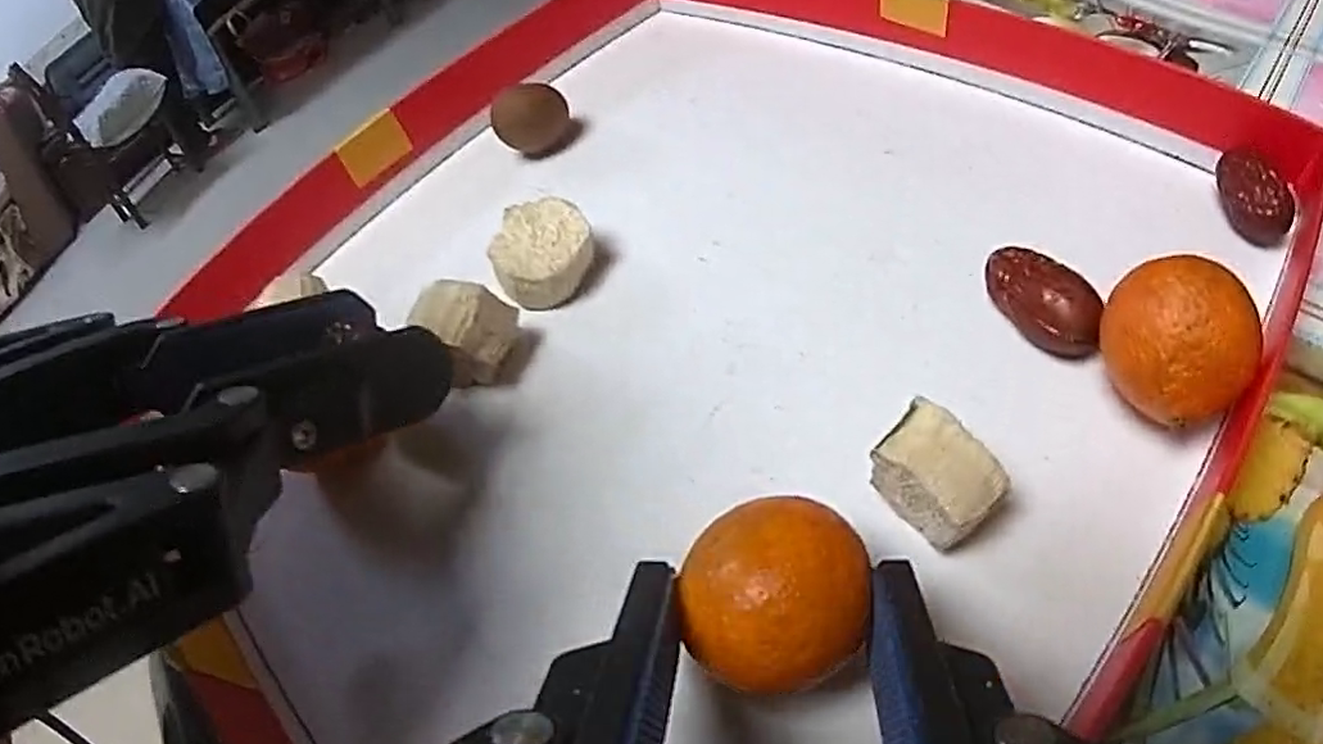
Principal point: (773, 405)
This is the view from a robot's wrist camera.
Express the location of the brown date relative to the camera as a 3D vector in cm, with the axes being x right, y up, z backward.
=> (5.7, 1.9, -15.6)
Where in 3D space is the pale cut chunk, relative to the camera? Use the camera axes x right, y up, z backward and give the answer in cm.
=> (2.9, -1.6, -12.8)
